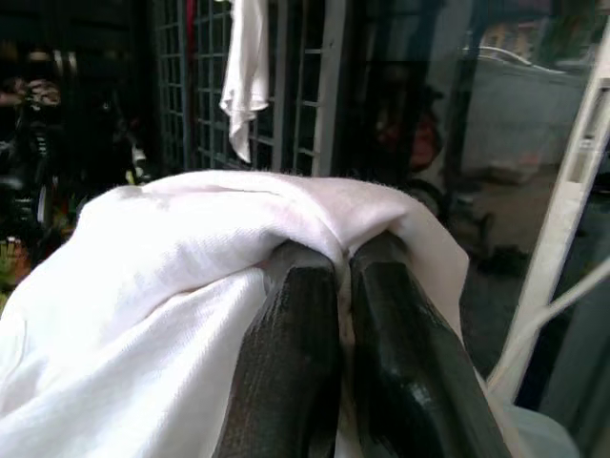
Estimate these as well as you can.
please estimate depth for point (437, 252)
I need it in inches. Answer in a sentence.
Point (437, 252) has a depth from the camera of 3.6 inches.
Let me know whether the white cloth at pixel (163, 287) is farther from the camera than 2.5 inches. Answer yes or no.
Yes.
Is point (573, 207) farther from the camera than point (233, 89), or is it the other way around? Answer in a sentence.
Given point (573, 207) and point (233, 89), the farther one from the lens is point (233, 89).
